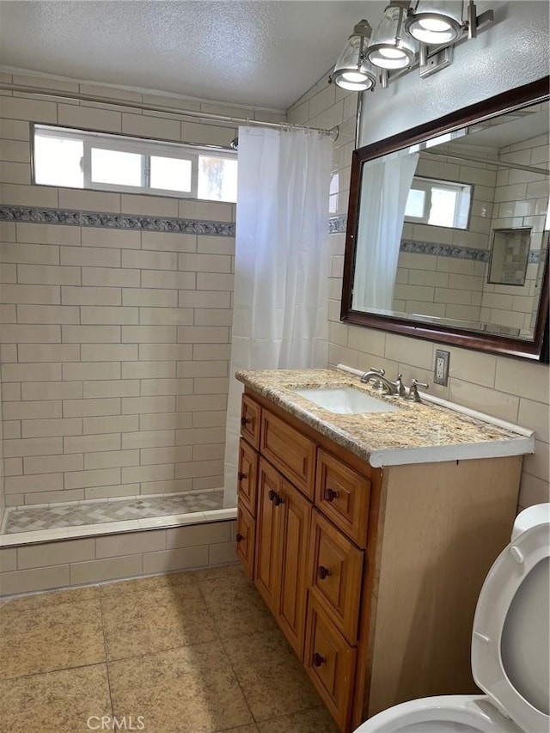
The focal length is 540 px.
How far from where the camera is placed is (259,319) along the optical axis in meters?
2.58

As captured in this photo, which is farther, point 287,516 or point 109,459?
point 109,459

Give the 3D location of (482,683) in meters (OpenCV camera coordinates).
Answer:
(0.46, 0.71, 1.21)

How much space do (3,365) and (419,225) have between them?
2237 mm

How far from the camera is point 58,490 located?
120 inches

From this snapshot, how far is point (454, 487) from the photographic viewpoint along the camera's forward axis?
4.67 ft

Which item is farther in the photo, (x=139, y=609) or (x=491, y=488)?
(x=139, y=609)

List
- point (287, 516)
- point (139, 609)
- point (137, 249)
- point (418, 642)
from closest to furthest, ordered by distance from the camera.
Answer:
point (418, 642) → point (287, 516) → point (139, 609) → point (137, 249)

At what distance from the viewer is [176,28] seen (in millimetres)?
2229

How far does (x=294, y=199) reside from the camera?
2.57m

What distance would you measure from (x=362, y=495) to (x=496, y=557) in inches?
18.0

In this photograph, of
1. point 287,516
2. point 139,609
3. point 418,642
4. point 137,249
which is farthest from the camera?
point 137,249

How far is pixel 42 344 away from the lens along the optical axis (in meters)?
2.95

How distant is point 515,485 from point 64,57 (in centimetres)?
268

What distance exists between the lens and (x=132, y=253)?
304 centimetres

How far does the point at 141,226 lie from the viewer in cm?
304

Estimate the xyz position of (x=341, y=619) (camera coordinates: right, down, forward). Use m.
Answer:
(0.18, 0.70, 1.49)

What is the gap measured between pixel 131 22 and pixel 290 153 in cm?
84

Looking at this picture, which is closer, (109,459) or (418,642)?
(418,642)

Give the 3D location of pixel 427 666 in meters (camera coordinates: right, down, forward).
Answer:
(0.42, 0.82, 1.49)

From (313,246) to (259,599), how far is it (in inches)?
64.1

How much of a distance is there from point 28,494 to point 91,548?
0.85 m

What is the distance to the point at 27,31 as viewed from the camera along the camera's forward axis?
2.32 meters
